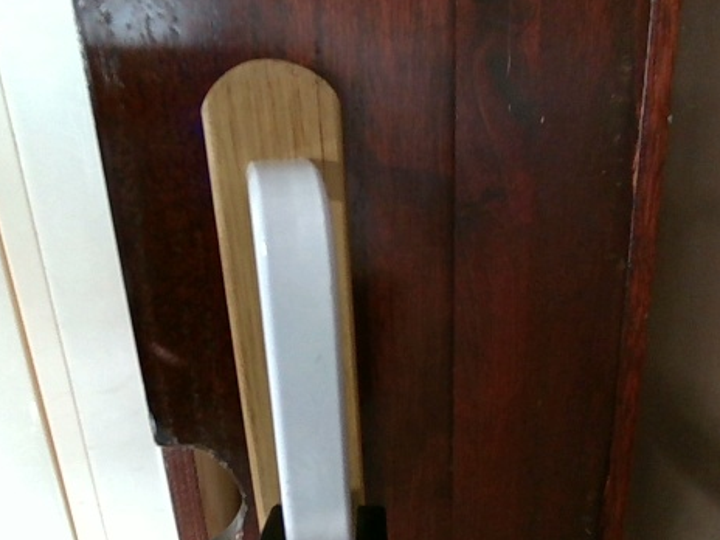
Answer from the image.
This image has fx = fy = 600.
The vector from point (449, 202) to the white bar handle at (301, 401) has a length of 12.8 cm.
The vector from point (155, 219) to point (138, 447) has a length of 9.5 cm.
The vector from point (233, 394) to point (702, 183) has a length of 18.2 cm.
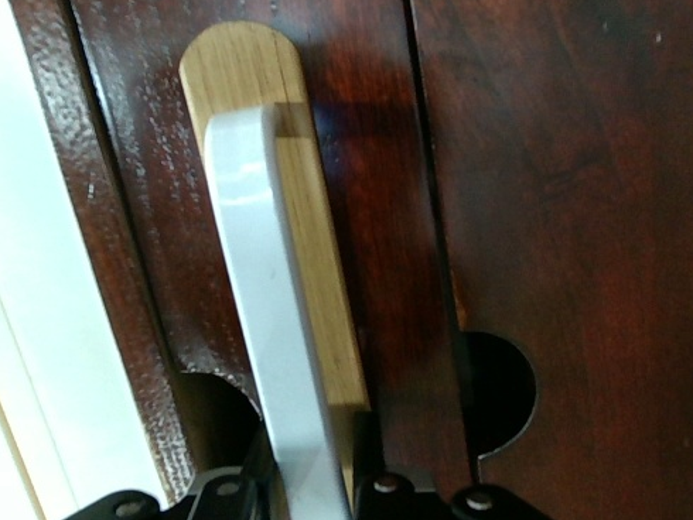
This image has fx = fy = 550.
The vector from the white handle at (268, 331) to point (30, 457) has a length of 10.5 cm.
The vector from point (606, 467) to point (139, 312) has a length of 14.6 cm.
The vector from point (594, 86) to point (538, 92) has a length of 1.4 cm.
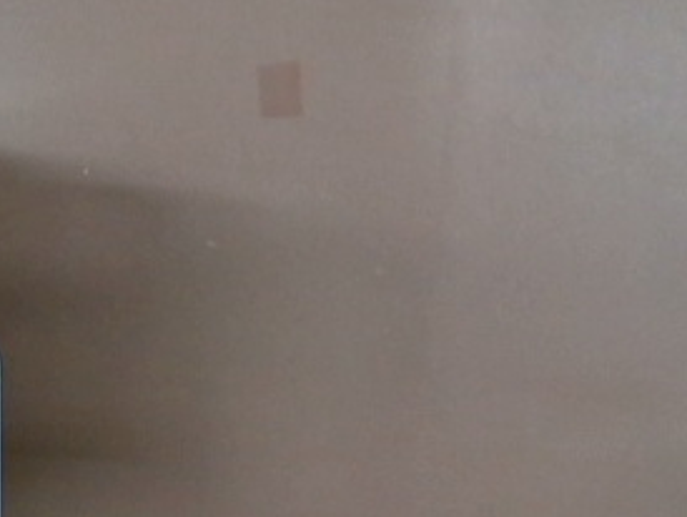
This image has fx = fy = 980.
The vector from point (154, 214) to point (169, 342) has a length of 7.5 cm.
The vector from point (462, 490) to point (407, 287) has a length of 12.8 cm.
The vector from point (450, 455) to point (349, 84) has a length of 22.4 cm.
